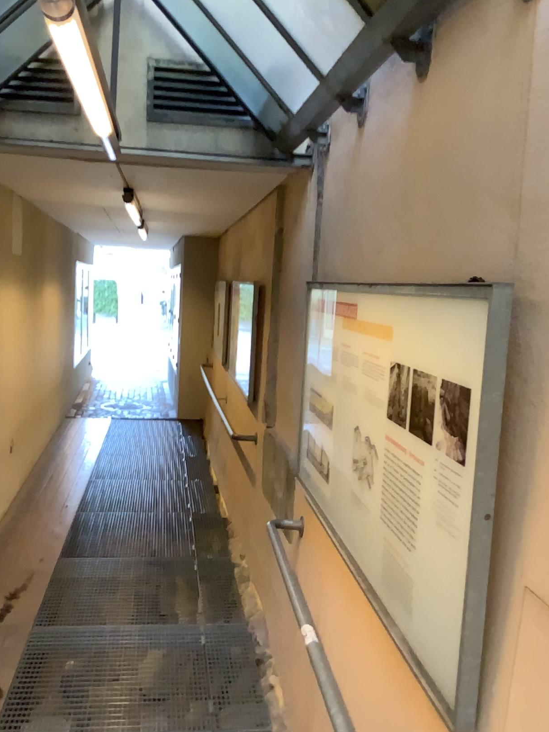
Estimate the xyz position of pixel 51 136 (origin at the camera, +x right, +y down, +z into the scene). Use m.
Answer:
(-1.14, -1.17, 3.61)

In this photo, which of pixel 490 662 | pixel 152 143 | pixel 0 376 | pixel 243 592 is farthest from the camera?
pixel 0 376

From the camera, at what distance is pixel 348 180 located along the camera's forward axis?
2.69 m

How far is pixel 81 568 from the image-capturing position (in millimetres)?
4671

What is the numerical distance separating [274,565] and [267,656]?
483 millimetres

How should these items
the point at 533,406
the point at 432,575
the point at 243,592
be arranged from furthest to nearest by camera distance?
1. the point at 243,592
2. the point at 432,575
3. the point at 533,406

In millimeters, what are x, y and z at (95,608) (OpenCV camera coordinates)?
(-1050, 1423, 4176)

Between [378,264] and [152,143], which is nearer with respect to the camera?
[378,264]

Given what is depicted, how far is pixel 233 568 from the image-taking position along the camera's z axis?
15.8 feet

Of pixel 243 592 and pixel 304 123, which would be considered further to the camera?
pixel 243 592

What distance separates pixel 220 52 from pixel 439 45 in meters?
1.63

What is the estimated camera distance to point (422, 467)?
1.69 meters

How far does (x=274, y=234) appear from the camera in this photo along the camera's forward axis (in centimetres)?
483

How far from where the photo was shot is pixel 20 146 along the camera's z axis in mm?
3672

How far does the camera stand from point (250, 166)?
3.78m

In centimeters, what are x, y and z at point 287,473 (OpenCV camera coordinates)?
(7, 60, 401)

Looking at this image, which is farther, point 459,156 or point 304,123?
point 304,123

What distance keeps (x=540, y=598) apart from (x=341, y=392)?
4.29 feet

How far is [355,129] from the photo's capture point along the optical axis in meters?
2.58

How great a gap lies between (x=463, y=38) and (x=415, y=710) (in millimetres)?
1581

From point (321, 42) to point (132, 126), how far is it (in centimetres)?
160

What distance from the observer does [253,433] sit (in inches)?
195

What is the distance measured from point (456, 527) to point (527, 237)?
1.97 feet
